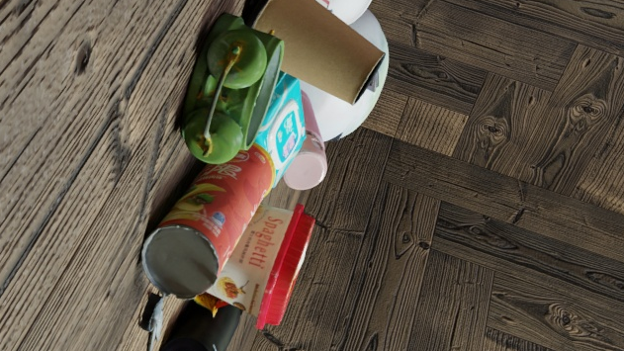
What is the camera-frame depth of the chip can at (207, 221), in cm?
85.3
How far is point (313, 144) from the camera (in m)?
1.14
